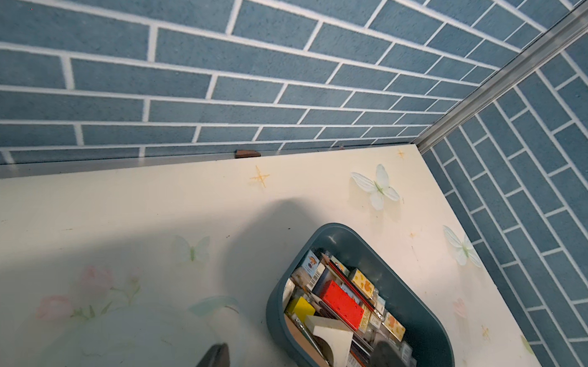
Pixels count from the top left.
Input: what is distance of the spot at pixel <26, 24> to the camera
Roughly is fine.
Output: Looks like 19 centimeters.
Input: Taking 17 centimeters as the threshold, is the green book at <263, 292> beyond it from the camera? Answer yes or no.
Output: I'd need a view that shows the green book, and this one doesn't.
Input: Where in the image do you see the blue-grey oval tray, and how far from the camera (in centimetres)?
Output: <427, 331>, 37 centimeters
Input: At what distance from the camera does the spot at pixel <164, 207> appear? Roughly is fine.
Output: Looks like 34 centimeters.
